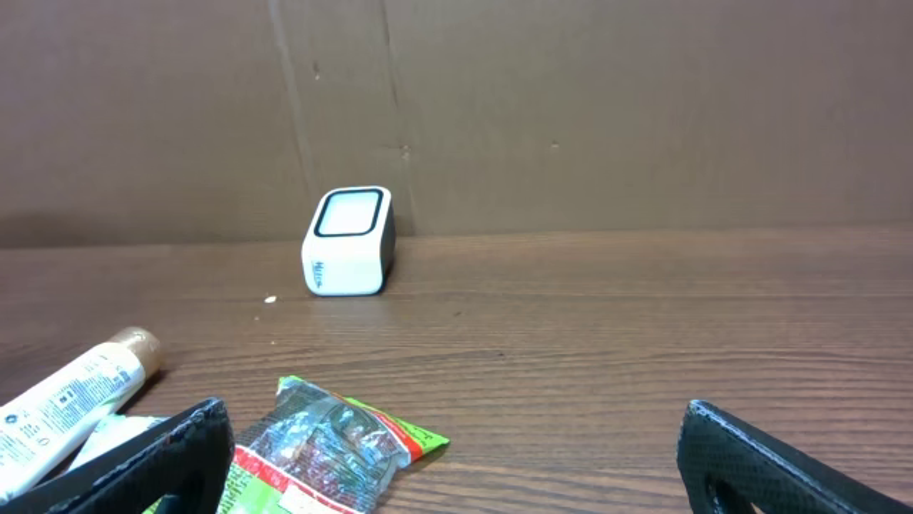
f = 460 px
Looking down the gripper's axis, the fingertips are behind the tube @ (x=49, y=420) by 17 centimeters.
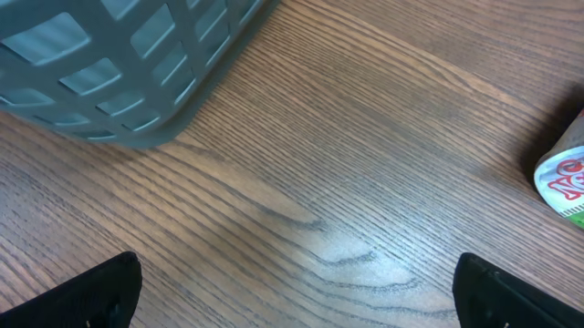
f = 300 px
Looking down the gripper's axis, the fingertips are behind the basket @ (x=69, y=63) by 4 centimeters.
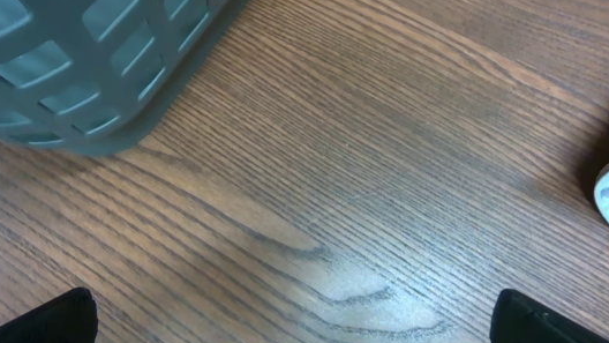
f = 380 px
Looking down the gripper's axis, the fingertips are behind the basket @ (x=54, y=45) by 6 centimeters.
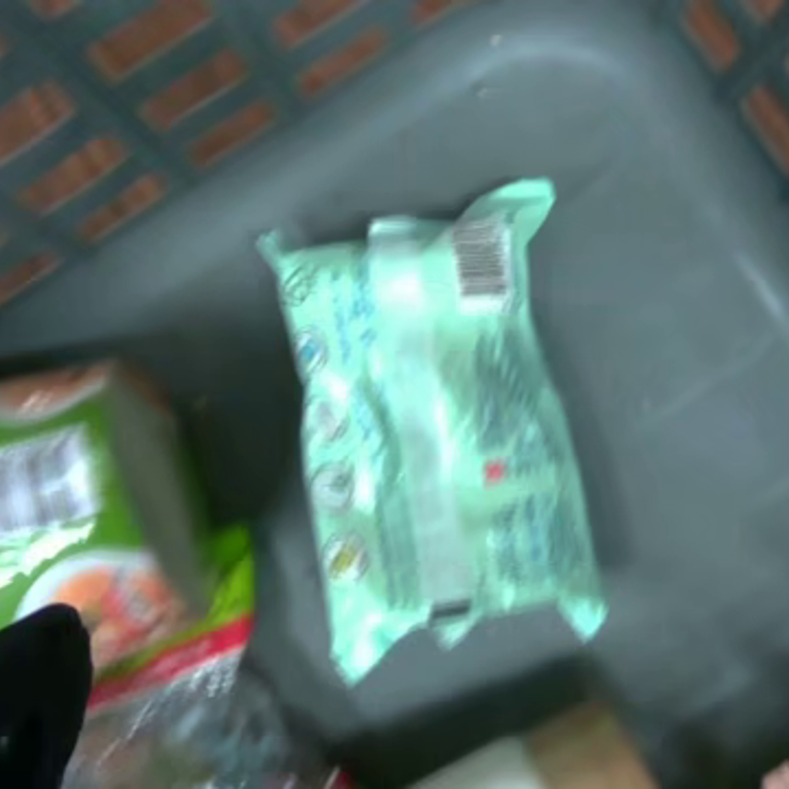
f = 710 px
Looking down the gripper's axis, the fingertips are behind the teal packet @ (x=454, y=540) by 8 centimeters.
